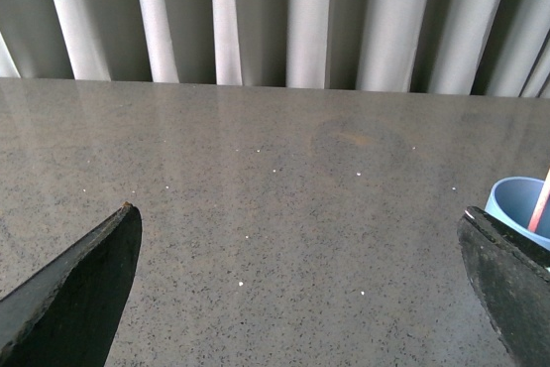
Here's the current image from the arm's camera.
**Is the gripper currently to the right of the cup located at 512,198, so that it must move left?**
nope

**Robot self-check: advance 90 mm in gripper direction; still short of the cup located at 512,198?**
yep

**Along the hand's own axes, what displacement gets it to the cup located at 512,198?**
right 216 mm, then down 154 mm, then forward 195 mm

